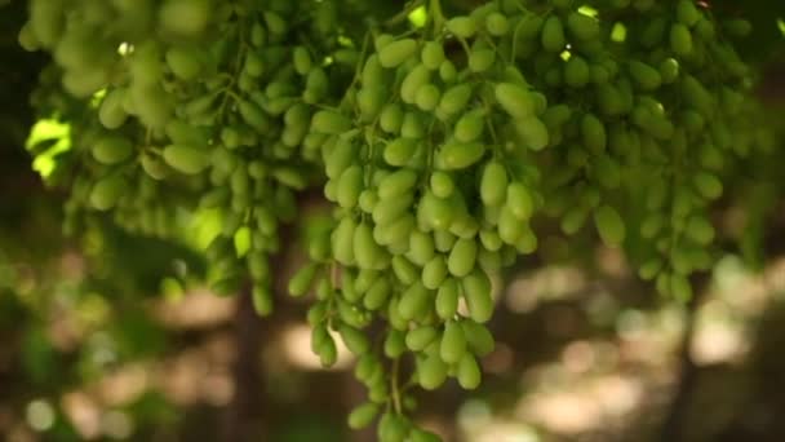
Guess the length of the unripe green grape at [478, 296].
1.9 cm
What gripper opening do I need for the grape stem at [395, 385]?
0.3 cm
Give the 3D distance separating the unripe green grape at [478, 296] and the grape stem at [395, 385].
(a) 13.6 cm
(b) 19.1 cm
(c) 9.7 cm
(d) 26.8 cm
(c)
